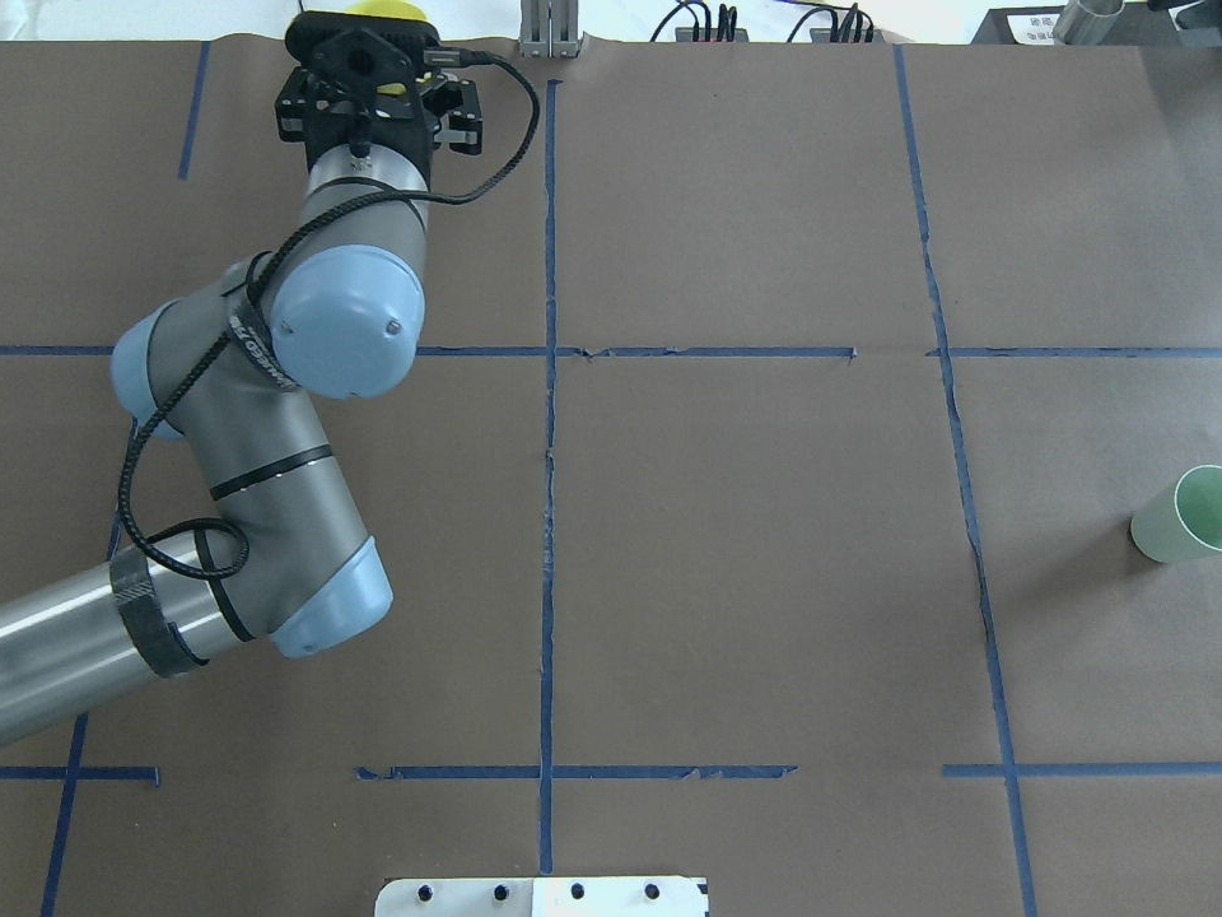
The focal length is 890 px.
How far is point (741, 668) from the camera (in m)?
0.79
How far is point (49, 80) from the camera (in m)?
1.02
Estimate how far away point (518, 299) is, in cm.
92.0
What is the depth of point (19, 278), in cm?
92.8
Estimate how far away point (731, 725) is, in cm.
77.0
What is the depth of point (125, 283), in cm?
92.5
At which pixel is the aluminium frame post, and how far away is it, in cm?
(550, 29), 99.3 cm
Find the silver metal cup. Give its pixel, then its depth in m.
(1074, 26), 1.078 m
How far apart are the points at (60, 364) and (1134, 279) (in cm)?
110.6
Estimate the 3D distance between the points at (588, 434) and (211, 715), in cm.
41.9
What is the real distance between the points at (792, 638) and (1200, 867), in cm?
37.2
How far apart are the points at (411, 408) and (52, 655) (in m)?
0.44
